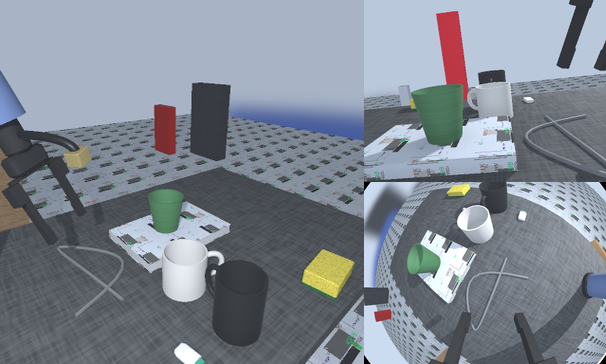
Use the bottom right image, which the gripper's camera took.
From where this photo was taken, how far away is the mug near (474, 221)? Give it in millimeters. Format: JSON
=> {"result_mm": 255}
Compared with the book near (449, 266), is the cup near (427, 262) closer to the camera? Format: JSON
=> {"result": true}
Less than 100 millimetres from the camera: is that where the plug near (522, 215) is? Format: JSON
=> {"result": false}
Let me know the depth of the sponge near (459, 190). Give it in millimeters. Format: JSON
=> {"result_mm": 265}
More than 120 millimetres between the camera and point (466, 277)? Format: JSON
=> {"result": true}
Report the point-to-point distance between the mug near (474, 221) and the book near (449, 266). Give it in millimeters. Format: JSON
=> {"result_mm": 162}
